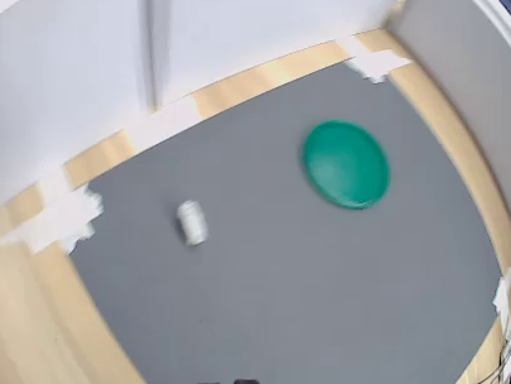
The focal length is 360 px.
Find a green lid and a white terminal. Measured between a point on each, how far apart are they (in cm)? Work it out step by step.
Green lid: pixel (346, 163), depth ≈ 30.2 cm
White terminal: pixel (192, 224), depth ≈ 25.2 cm
Offset in the image plane ≈ 13.9 cm
Depth offset = 30.2 − 25.2 = 5.0 cm
Straight-line distance = √(offset in the image plane² + depth offset²) = √(13.9² + 5.0²) = 14.8 cm
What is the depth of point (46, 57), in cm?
16.2
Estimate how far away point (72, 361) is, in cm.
21.9
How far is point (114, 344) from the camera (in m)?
0.230
